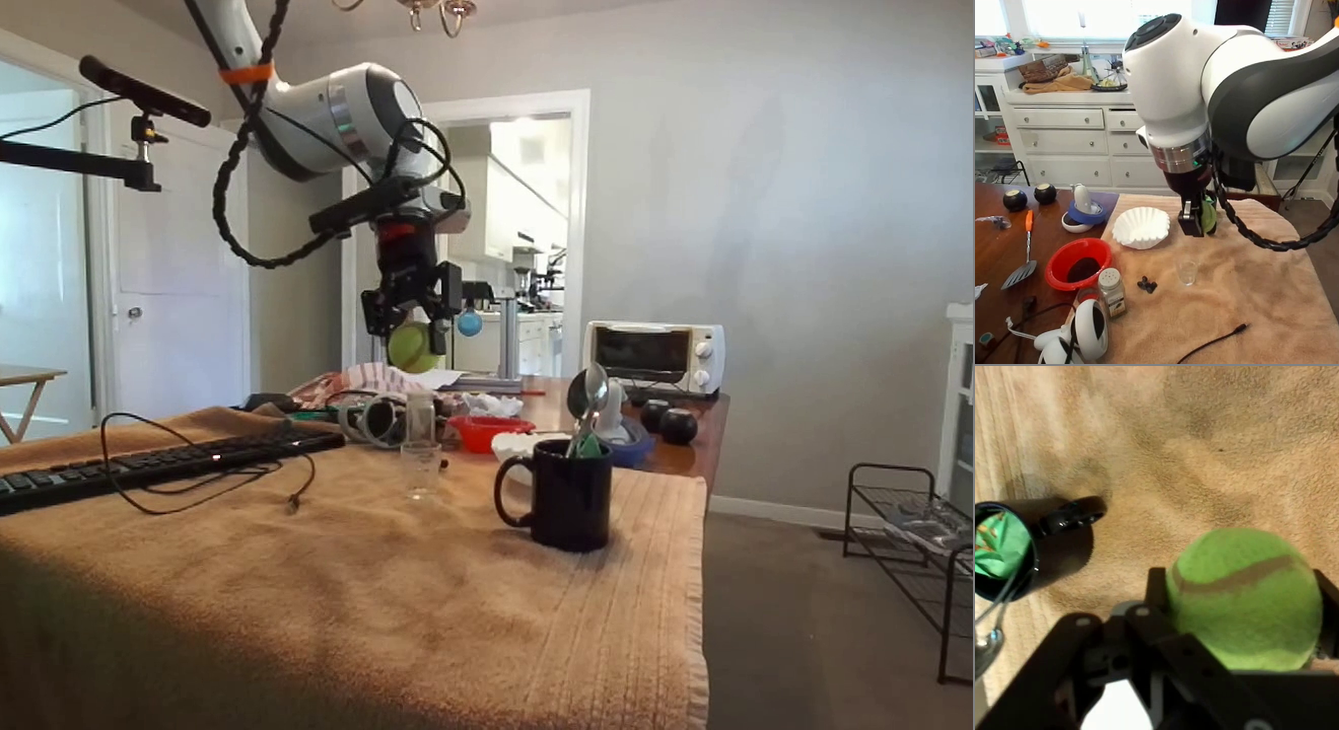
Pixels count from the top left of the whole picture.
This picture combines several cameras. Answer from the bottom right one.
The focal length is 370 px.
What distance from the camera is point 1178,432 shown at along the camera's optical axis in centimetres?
33.3

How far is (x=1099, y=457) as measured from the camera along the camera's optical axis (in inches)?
14.08

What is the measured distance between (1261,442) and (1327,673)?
0.254 m

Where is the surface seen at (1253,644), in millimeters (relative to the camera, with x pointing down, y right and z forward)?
(34, 34, 129)

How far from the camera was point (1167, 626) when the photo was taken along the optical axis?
113 millimetres

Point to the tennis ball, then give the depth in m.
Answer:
(1244, 600), 0.132 m

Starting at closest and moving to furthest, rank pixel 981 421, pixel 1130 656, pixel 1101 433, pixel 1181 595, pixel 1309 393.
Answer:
pixel 1130 656 → pixel 1181 595 → pixel 1309 393 → pixel 1101 433 → pixel 981 421

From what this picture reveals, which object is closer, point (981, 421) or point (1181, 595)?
point (1181, 595)

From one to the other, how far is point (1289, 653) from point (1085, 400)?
30.6 cm

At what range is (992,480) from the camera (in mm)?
398

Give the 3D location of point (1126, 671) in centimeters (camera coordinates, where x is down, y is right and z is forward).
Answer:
(4.0, -1.0, 11.9)

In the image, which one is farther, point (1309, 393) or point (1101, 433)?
point (1101, 433)

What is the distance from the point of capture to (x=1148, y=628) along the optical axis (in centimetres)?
11.2

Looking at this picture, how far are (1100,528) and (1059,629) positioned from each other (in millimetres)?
265

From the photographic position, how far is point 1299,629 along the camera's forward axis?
0.132 metres

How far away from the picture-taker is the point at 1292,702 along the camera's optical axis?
0.279ft

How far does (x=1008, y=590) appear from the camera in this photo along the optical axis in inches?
12.05

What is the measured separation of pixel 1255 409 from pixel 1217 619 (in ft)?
0.783
